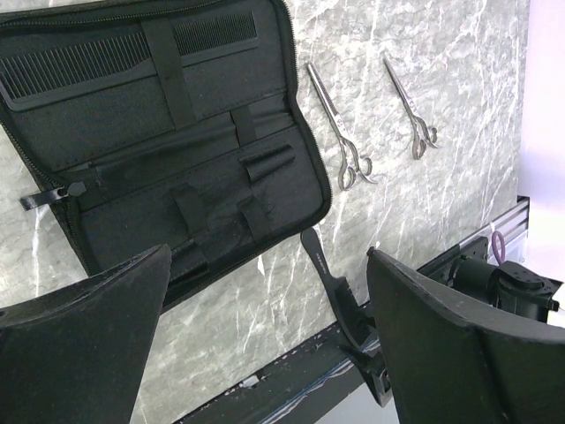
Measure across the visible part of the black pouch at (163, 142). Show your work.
Real size: about 21.8 cm
Endpoints: (33, 174), (299, 110)
Size in pixels = sqrt((299 - 33)^2 + (174 - 110)^2) = 274 px
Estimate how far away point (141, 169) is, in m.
0.26
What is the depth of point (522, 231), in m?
0.73
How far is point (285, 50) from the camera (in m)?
0.30
